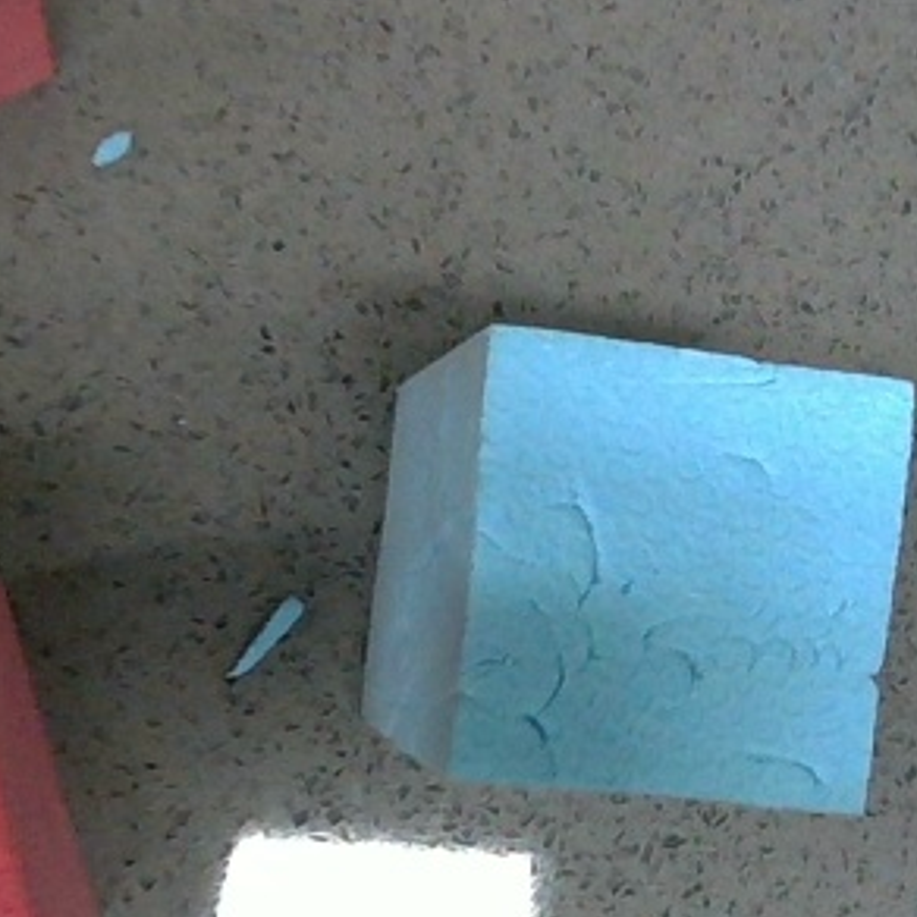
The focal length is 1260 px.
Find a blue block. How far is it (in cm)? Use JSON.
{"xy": [635, 582], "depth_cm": 16.3}
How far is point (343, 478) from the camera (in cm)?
22.0
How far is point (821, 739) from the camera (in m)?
0.166
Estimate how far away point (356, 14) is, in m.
0.224
